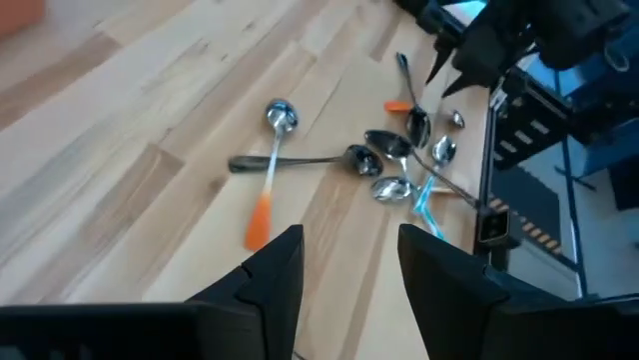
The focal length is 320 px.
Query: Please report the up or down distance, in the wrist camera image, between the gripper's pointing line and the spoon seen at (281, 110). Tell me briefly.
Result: Roughly 3 mm up.
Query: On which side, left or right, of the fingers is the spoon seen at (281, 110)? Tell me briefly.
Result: Pretty sure it's left.
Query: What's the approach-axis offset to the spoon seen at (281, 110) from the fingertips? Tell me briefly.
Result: Still 308 mm.
